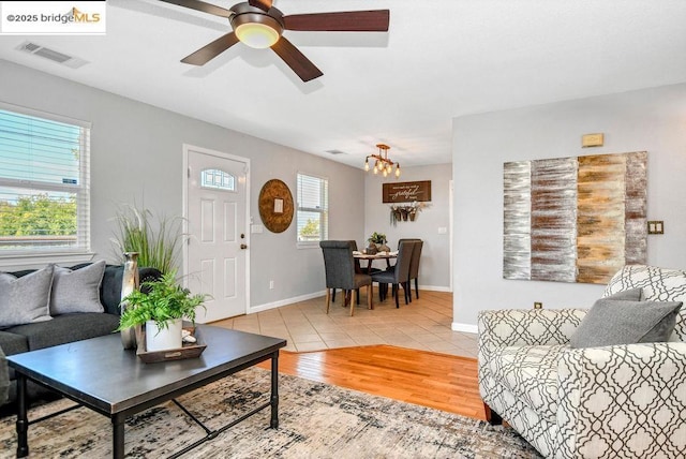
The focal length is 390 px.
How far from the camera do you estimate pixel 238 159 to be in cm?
483

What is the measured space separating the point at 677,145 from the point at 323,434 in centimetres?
359

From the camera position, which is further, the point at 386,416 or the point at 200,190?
the point at 200,190

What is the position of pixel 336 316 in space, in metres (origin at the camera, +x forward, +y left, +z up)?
(4.83, 0.09, -1.08)

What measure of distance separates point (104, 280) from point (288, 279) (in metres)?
2.95

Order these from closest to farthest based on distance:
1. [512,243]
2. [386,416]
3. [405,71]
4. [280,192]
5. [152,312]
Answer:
[152,312] → [386,416] → [405,71] → [512,243] → [280,192]

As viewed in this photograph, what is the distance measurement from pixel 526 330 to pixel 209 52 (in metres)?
2.26

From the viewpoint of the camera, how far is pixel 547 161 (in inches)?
146

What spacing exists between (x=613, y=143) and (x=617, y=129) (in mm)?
122

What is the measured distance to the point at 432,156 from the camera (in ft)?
20.5

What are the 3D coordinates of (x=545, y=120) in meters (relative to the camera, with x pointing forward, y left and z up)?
(3.72, -1.93, 1.04)

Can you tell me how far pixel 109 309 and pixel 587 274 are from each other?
400 cm

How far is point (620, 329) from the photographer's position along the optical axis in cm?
164

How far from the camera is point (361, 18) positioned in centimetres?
175

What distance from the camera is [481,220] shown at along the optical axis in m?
4.03

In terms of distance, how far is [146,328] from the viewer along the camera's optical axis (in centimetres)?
177

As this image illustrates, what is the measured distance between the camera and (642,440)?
1.46 meters

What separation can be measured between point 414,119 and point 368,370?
268 centimetres

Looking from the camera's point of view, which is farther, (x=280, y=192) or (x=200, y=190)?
(x=280, y=192)

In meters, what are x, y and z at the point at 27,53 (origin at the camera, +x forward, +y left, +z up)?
(2.73, 2.22, 1.24)

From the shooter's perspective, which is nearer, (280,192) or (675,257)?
(675,257)

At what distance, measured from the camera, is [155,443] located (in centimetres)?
189

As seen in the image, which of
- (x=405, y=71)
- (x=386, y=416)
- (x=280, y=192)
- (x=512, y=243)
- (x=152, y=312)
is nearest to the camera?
(x=152, y=312)
